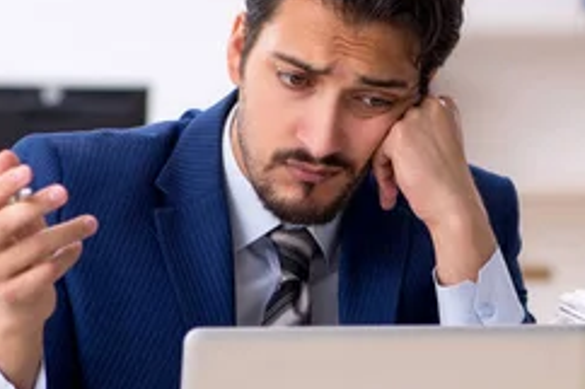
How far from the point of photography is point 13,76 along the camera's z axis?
584 centimetres

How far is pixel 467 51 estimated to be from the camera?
19.5 ft

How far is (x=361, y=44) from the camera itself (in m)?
2.02

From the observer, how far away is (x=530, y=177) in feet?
19.5

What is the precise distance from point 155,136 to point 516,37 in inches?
153

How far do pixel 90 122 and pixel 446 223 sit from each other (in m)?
2.81

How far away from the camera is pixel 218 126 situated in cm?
213

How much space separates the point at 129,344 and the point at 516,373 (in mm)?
539

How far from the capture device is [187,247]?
2.06 meters

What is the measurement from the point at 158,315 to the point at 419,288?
27 centimetres

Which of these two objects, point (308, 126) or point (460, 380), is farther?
point (308, 126)

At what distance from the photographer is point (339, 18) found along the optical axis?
2.02 meters

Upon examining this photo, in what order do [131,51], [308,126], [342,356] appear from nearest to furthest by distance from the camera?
[342,356]
[308,126]
[131,51]

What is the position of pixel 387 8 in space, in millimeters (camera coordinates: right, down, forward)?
(90, -176, 2012)

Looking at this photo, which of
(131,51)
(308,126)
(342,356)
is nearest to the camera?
(342,356)

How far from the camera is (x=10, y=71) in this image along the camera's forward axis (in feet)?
19.2

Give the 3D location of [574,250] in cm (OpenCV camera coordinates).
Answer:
(80, 16, 601)

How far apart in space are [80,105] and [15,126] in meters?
0.16

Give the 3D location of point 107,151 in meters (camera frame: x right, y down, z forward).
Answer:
(-0.18, -0.04, 2.10)

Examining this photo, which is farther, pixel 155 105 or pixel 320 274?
pixel 155 105

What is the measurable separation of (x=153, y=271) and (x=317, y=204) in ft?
0.56

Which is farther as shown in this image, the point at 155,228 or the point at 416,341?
the point at 155,228

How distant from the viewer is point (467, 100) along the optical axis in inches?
234
